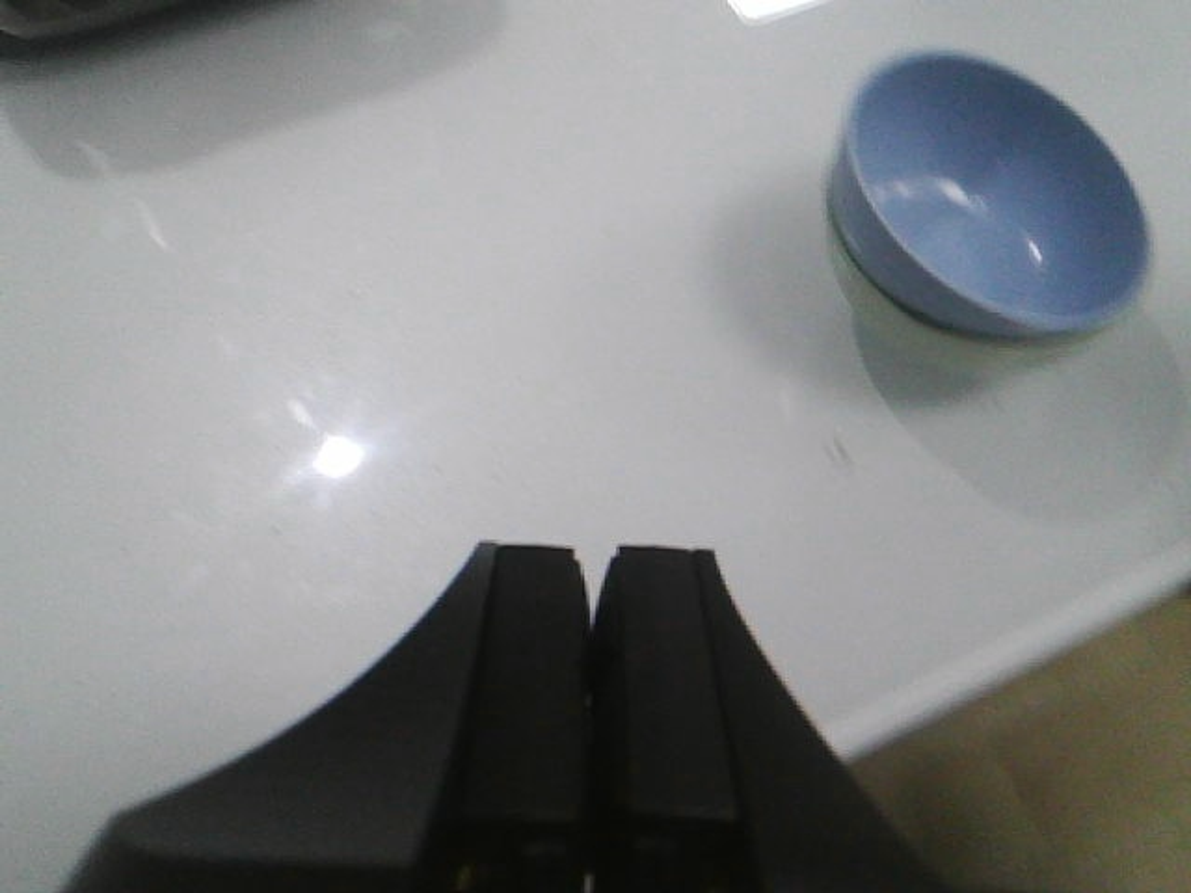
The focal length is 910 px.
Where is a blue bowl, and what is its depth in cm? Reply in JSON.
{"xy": [981, 203], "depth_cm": 43.8}
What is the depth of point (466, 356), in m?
0.428
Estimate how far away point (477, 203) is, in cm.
47.6
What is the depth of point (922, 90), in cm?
41.1
